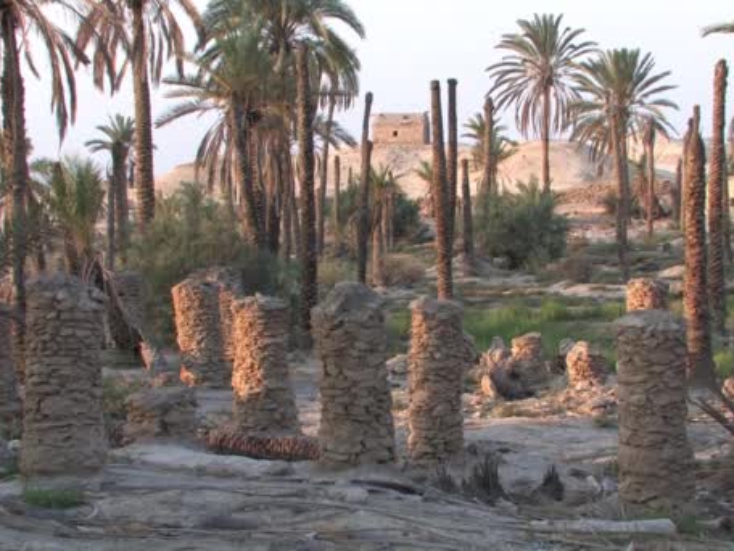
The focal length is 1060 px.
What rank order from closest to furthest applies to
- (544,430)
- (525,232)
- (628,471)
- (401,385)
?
(628,471) < (544,430) < (401,385) < (525,232)

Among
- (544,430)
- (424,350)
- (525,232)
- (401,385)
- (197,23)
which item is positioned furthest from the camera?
(525,232)

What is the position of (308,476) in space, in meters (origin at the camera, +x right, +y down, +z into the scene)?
(-0.60, 2.06, 10.87)

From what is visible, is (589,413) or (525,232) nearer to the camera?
(589,413)

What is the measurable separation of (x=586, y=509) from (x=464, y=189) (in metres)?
30.6

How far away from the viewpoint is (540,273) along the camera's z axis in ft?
133

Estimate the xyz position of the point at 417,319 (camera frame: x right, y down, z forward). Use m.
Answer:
(0.60, 0.53, 12.51)

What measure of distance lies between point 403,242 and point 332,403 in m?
42.0

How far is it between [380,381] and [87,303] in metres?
3.15

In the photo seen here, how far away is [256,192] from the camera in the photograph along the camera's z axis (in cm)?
2972

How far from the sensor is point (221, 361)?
19.6m

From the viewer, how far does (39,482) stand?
1025 centimetres

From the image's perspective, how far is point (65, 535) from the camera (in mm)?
7894

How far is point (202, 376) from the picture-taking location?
63.6 ft

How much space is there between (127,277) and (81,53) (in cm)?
470

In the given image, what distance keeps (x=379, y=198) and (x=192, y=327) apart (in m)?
21.3

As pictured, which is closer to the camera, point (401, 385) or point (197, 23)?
point (401, 385)

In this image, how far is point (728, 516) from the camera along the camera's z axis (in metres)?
9.72

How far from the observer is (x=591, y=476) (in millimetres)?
12228

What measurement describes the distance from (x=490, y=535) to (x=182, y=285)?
12.4 meters

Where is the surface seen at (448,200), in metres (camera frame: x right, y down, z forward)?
(1.95, -1.79, 25.25)

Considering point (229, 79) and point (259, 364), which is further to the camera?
point (229, 79)

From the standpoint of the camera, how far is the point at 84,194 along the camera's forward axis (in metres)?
20.5
